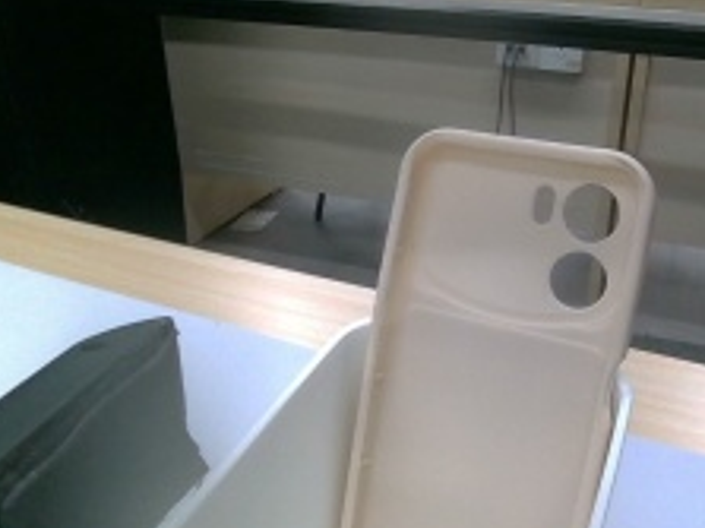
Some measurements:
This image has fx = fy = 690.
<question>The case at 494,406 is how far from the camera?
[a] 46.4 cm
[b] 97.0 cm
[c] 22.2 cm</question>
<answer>c</answer>
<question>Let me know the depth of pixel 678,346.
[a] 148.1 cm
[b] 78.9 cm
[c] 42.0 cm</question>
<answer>a</answer>
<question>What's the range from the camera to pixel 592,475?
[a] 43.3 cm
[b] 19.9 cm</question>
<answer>b</answer>
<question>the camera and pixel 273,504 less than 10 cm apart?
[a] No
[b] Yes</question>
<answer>a</answer>
